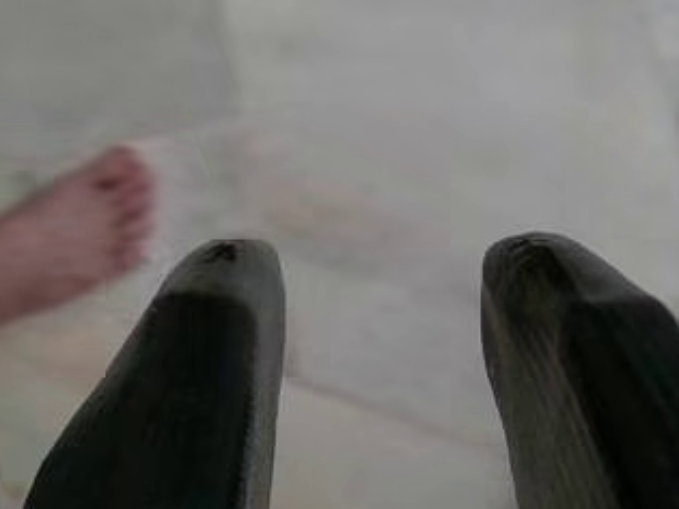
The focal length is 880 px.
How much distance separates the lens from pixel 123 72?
0.805 m

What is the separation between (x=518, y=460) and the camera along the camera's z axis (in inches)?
3.60

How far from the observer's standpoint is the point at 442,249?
688mm

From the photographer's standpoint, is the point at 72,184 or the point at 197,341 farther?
the point at 72,184

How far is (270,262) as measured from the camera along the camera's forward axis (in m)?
0.092

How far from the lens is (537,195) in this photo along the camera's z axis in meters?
0.684

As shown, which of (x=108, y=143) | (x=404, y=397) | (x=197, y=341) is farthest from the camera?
(x=108, y=143)

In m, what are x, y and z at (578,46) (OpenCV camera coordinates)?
(0.195, -0.170, 0.707)

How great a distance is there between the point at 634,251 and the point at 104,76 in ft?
1.622

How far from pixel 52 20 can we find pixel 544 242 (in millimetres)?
819

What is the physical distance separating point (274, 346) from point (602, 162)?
63.2 centimetres

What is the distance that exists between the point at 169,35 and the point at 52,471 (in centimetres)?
78.5

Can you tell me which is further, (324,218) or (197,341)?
(324,218)

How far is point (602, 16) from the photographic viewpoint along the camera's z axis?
0.711m

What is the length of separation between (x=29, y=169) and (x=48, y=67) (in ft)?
0.326

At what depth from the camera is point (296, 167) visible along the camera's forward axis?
0.738 m

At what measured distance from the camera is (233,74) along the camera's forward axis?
78.3 cm

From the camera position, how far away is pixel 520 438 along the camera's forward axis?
90 millimetres

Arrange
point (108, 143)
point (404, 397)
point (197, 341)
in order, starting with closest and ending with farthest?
point (197, 341), point (404, 397), point (108, 143)

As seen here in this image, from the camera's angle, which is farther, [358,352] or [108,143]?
[108,143]

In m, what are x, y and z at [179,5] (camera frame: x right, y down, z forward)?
(-0.150, -0.235, 0.807)

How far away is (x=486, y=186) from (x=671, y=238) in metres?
0.143

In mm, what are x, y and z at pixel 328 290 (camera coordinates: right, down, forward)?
(-9, 28, 698)
